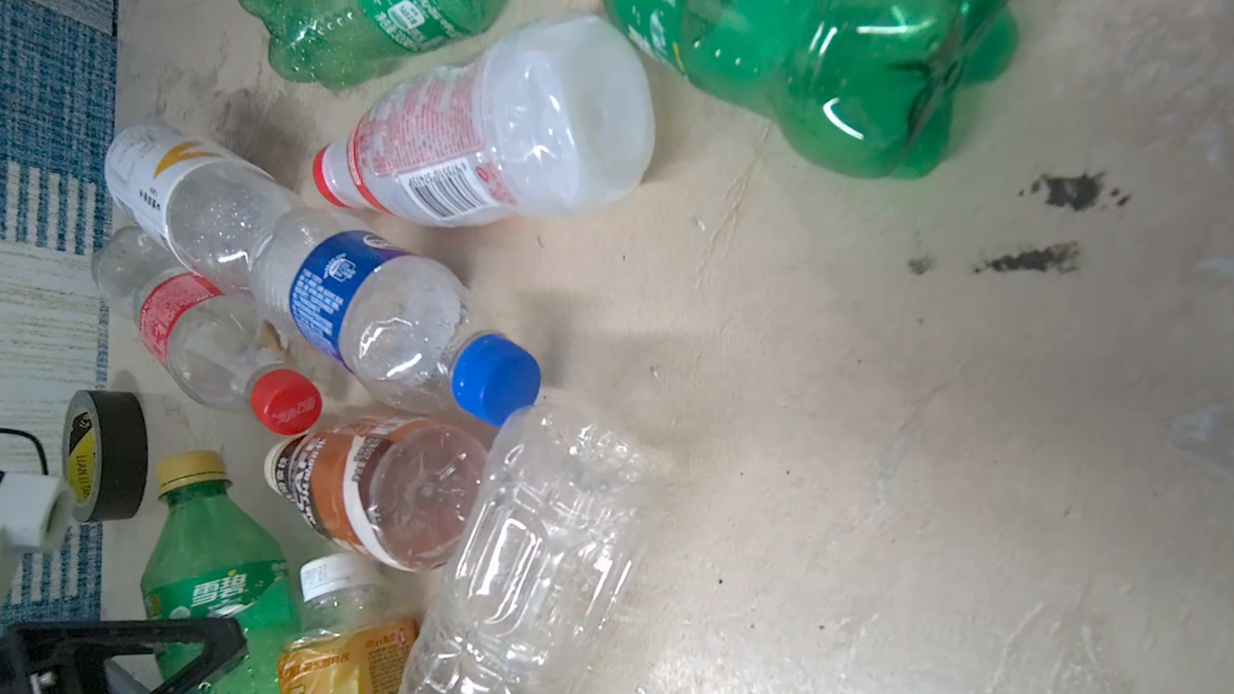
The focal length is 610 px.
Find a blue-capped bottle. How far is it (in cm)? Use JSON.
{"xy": [348, 294], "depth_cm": 24.2}
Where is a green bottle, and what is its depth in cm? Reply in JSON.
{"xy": [216, 563], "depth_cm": 30.7}
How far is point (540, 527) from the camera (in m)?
0.19
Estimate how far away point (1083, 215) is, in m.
0.16
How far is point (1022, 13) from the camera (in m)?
0.16
